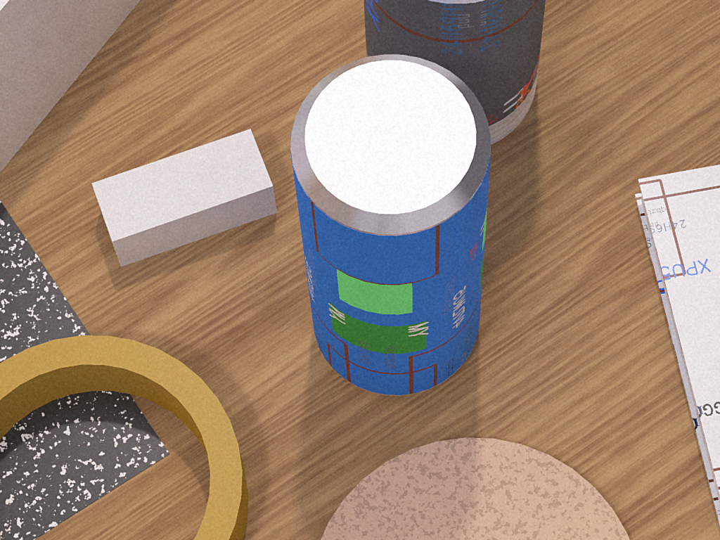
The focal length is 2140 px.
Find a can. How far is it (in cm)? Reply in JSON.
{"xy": [393, 219], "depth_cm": 55.5}
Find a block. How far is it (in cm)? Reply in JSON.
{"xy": [185, 197], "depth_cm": 68.2}
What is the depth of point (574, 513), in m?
0.656
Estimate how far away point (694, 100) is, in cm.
71.4
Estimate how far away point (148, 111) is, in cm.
71.8
